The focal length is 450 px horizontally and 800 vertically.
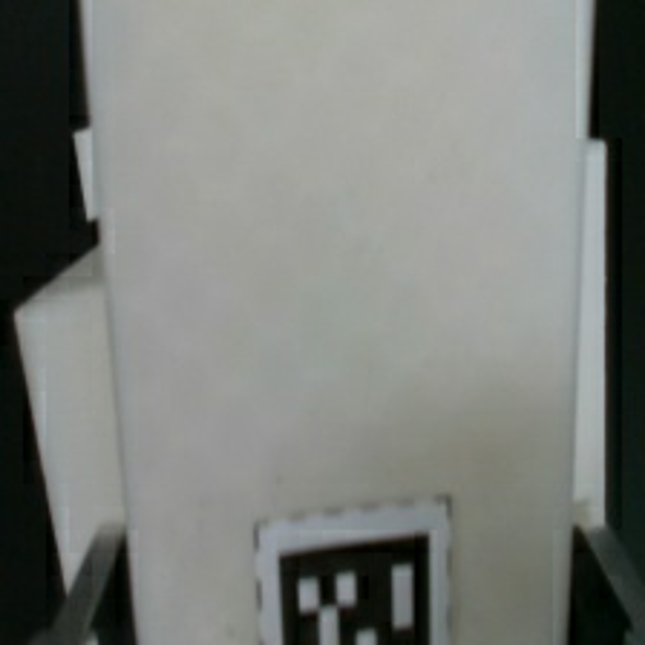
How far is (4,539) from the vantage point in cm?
23.5

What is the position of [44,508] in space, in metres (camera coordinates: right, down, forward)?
(-0.144, 0.055, 0.232)

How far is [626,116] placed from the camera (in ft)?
0.71

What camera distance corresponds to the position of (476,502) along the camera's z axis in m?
0.07

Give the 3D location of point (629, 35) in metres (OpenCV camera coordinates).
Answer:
(0.142, -0.074, 0.213)

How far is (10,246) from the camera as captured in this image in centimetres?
21.4

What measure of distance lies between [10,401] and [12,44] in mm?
96

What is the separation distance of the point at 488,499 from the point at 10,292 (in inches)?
9.07

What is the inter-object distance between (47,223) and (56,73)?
39 millimetres

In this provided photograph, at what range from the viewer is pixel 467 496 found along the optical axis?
68mm

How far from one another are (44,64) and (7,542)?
0.14 m

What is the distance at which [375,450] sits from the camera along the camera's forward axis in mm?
66

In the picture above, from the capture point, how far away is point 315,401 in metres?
0.07

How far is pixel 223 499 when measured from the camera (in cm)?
6.7

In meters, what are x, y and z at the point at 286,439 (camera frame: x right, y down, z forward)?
(-0.006, 0.010, 0.066)

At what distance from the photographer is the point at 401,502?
0.07 meters
